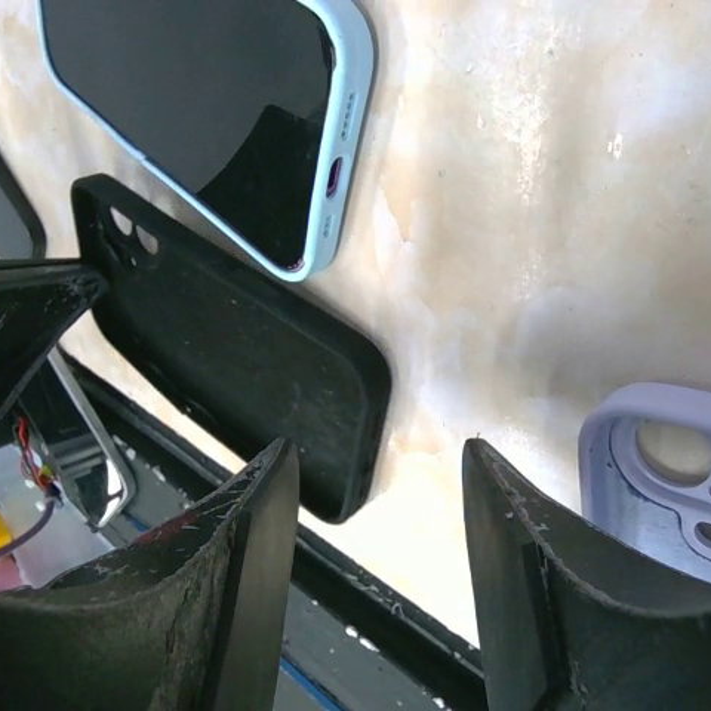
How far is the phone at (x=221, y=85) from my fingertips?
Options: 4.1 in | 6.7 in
4.1 in
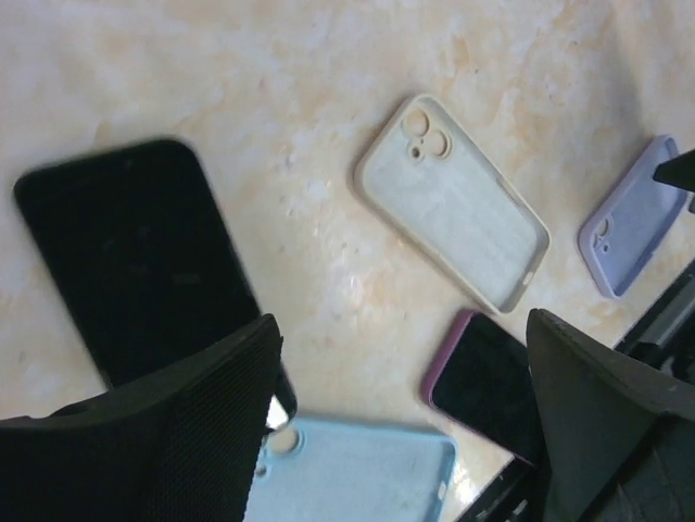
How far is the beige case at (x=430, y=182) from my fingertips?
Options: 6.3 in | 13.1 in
6.3 in
